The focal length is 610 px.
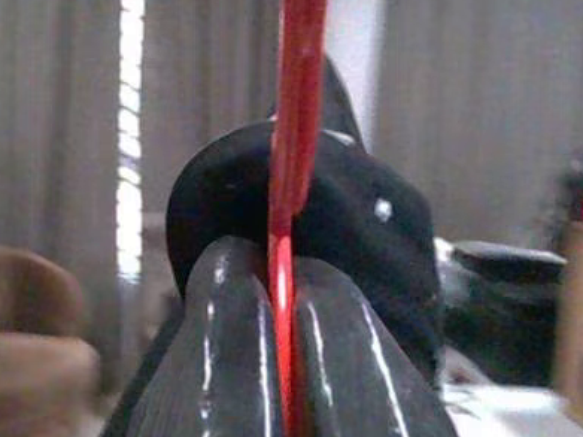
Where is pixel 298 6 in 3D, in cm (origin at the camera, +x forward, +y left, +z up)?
(6.2, -0.1, 2.2)

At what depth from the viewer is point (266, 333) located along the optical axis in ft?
0.22

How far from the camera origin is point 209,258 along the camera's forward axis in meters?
0.08

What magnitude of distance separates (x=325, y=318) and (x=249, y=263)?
0.01 metres

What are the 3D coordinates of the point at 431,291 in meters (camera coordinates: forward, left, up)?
(0.123, -0.027, -0.014)

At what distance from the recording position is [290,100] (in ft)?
0.23

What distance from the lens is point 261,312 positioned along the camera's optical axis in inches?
2.73

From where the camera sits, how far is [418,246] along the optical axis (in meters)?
0.12

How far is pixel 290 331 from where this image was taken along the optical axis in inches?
2.82

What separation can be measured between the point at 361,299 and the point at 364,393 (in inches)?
0.65

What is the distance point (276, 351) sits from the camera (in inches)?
2.63

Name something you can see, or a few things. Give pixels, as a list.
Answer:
- thin red hanger (307, 23)

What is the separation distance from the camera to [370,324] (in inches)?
2.81

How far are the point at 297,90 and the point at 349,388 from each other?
33 millimetres

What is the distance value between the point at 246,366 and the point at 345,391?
1.0cm
